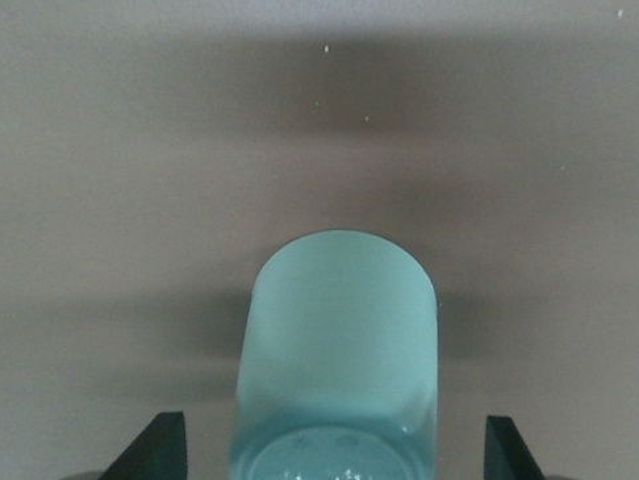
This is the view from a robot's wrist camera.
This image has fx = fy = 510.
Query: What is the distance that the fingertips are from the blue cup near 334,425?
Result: 4.0 centimeters
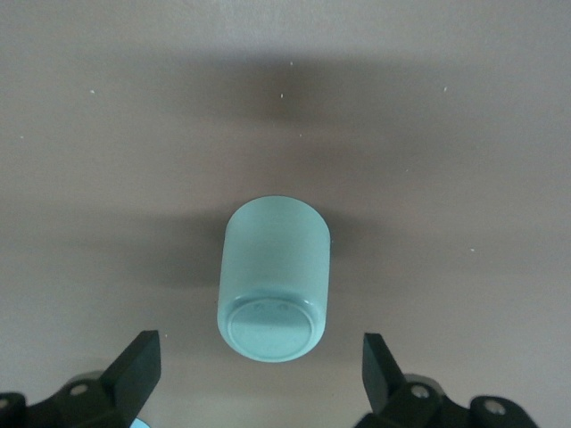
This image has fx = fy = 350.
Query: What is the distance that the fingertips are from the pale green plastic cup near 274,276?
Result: 3.1 centimeters
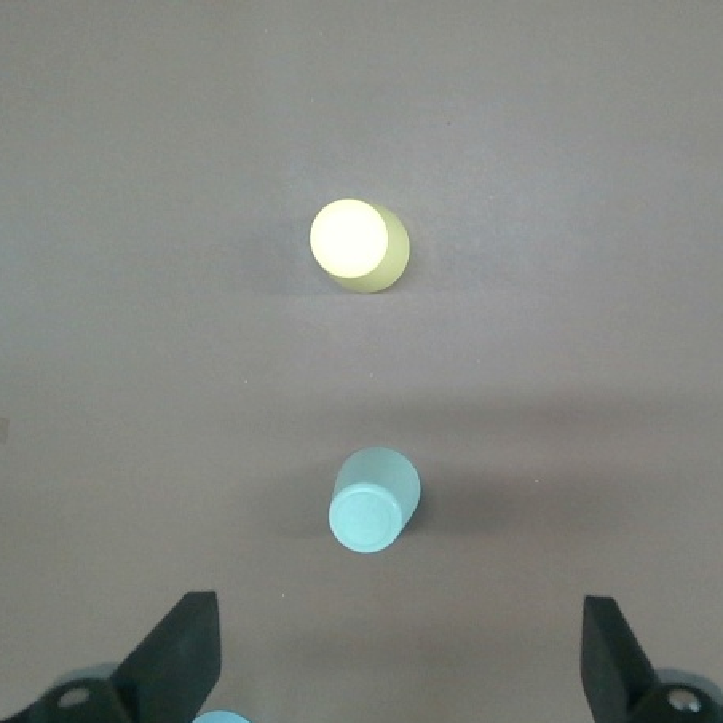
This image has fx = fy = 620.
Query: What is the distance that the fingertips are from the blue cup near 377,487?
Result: 31.3 centimeters
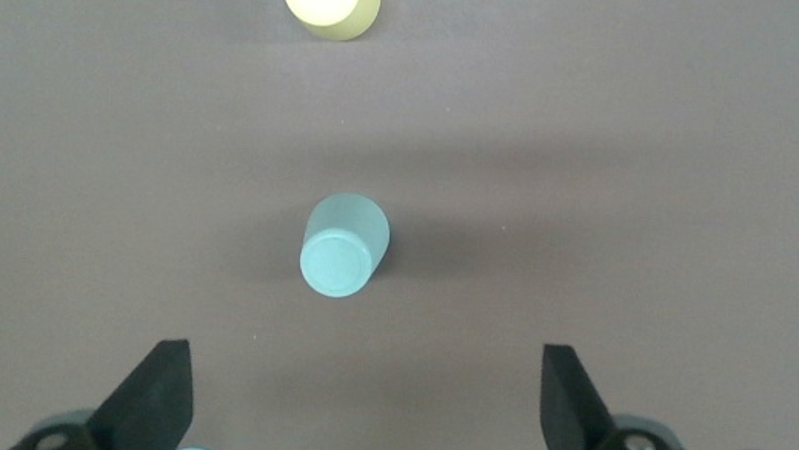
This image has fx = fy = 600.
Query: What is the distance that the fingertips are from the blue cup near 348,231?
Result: 30.3 centimeters
